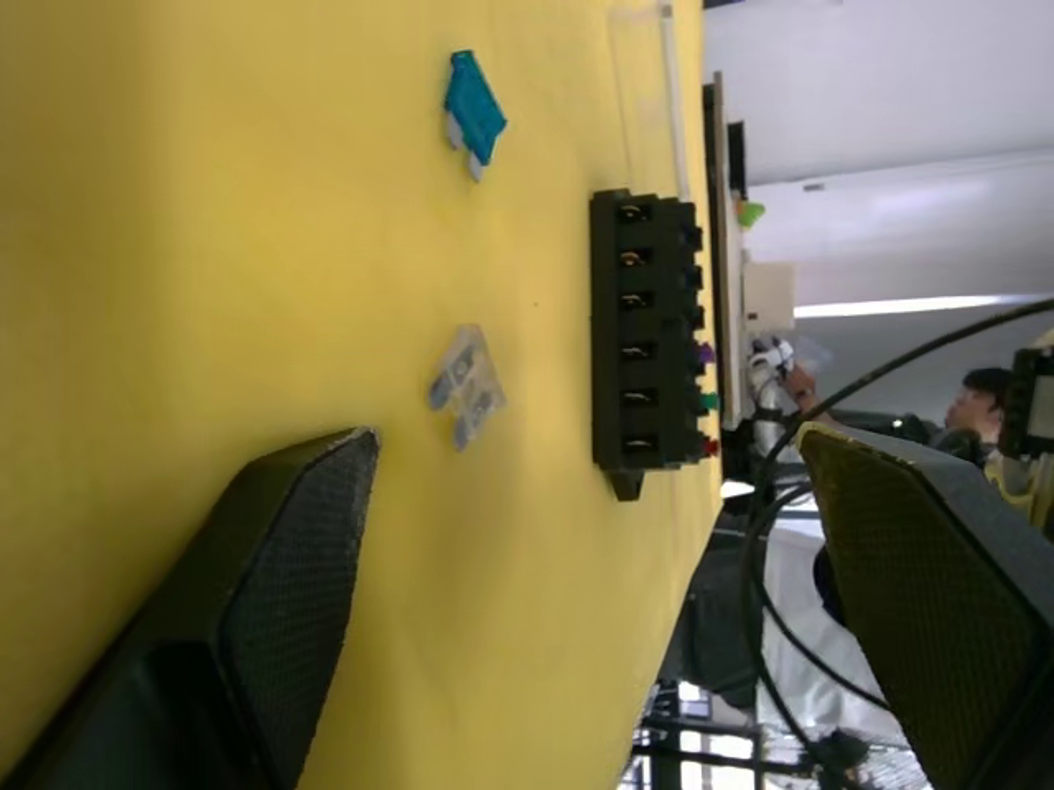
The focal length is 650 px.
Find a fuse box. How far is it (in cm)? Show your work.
Position in the image: (652, 339)
Endpoints: (652, 196), (656, 469)
Span in the image = sqrt((656 - 652)^2 + (469 - 196)^2) = 273 px
True span: about 9.3 cm
Depth = focal length * true span / span in the image = 650 * 9.3 / 273 = 22.1 cm
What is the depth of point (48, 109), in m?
0.054
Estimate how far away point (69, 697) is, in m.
0.053
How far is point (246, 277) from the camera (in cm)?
7.4
